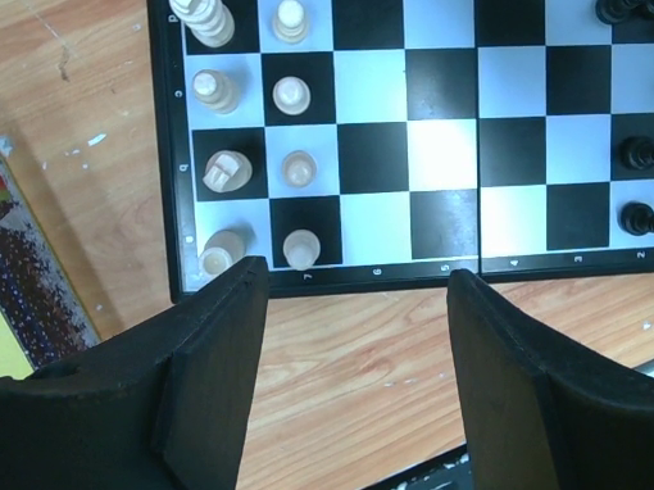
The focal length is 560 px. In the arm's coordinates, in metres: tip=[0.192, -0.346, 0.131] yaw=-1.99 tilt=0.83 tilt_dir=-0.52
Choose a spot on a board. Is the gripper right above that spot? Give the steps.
Board: pixel (482, 92)
Spot straight below the gripper: (334, 236)
Gap right in the image ≈ 0.066 m
Gap up in the image ≈ 0.066 m
Image right, in the arm's axes = (cos(yaw), sin(yaw)) = (cos(-1.99), sin(-1.99)) = (-0.407, -0.913)
Image up, in the arm's axes = (-sin(yaw), cos(yaw)) = (0.913, -0.407)
Move = gap right * image right + gap up * image up = 0.066 * (-0.407, -0.913) + 0.066 * (0.913, -0.407) = (0.033, -0.087) m
Target = tip + move = (0.192, -0.346) + (0.033, -0.087) = (0.225, -0.433) m
Distance to move = sqrt(0.033^2 + (-0.087)^2) = 0.093 m
Lined up (within 0.02 m)? 0.093 >= 0.02, so no
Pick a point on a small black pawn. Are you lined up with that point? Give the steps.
Small black pawn: pixel (645, 152)
Spot straight below the gripper: (334, 236)
Gap right in the image ≈ 0.141 m
Gap up in the image ≈ 0.041 m
Image right, in the arm's axes = (cos(yaw), sin(yaw)) = (cos(-1.99), sin(-1.99)) = (-0.407, -0.913)
Image up, in the arm's axes = (-sin(yaw), cos(yaw)) = (0.913, -0.407)
Move = gap right * image right + gap up * image up = 0.141 * (-0.407, -0.913) + 0.041 * (0.913, -0.407) = (-0.020, -0.145) m
Target = tip + move = (0.192, -0.346) + (-0.020, -0.145) = (0.172, -0.491) m
Distance to move = sqrt((-0.020)^2 + (-0.145)^2) = 0.146 m
Lined up (within 0.02 m)? 0.146 >= 0.02, so no
